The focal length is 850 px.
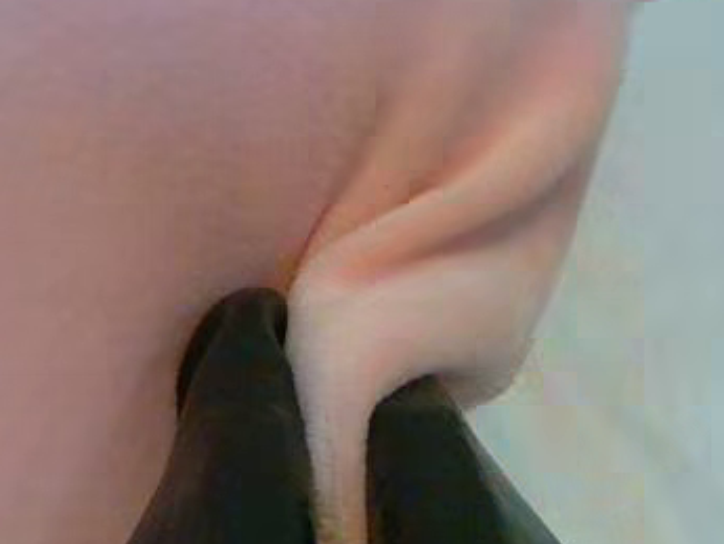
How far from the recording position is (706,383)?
265mm

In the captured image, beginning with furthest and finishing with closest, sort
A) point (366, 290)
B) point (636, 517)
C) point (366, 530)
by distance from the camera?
point (636, 517), point (366, 290), point (366, 530)

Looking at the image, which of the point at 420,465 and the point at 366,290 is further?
the point at 366,290

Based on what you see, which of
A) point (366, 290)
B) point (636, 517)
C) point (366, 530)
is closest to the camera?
point (366, 530)

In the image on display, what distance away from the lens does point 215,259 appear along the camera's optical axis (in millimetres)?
91

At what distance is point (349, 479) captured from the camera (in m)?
0.070

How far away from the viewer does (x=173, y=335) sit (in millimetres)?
87

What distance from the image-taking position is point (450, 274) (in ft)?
0.317

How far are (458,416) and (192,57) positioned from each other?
47 millimetres

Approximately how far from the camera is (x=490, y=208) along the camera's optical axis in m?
0.100

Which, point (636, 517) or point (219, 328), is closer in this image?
point (219, 328)

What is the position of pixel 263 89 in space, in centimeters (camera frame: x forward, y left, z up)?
(9.4, 1.1, 2.0)

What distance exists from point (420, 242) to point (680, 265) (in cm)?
22.3

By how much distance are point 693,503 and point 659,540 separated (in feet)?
0.053

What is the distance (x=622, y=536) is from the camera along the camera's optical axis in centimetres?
22.6

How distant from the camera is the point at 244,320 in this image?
8.4cm

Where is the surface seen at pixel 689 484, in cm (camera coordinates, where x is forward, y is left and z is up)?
(24.0, -8.5, -5.6)

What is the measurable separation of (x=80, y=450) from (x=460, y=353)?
1.60 inches

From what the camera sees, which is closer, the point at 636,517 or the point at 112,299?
the point at 112,299

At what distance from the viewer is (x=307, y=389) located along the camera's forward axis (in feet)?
0.251

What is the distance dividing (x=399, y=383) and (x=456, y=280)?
2.0 centimetres

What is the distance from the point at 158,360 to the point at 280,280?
15 mm

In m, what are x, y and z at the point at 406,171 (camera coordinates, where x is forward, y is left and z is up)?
(0.098, -0.005, 0.011)
